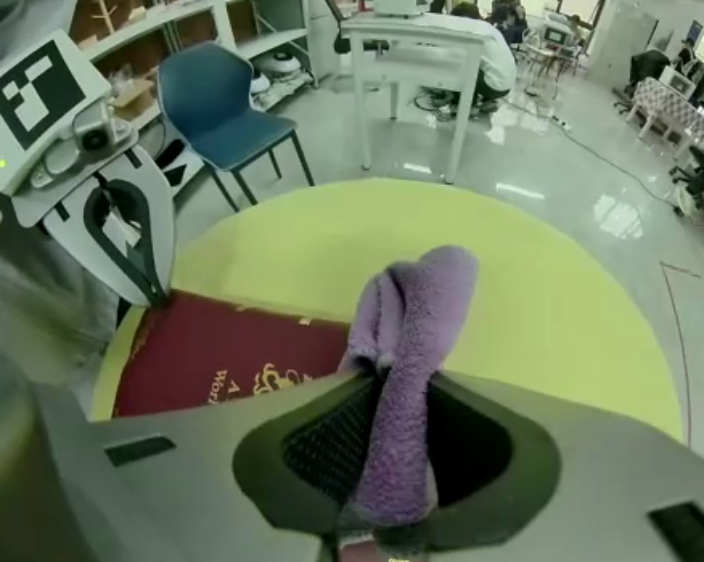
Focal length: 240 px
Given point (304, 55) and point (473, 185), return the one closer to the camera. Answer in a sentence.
Looking at point (304, 55) and point (473, 185), the camera sits closer to point (473, 185).
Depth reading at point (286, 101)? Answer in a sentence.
In this image, the depth of point (286, 101) is roughly 6.1 ft.
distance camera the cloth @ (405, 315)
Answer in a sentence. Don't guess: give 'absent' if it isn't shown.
Measured from the camera, the cloth @ (405, 315) is 0.3 ft away.
